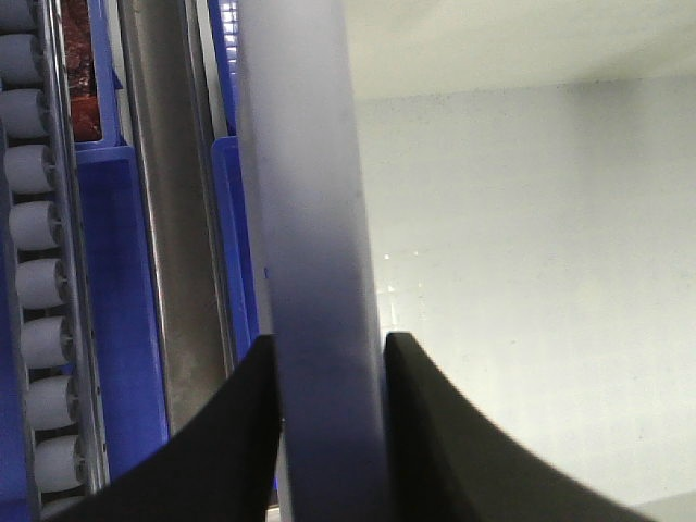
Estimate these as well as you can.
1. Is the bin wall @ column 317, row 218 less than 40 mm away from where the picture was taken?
No
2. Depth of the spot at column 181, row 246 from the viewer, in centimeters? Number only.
31.9
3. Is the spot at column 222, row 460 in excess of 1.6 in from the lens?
Yes
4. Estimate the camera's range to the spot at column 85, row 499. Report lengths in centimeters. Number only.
6.2
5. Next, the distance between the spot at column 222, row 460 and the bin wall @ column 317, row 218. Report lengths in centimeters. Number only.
3.6
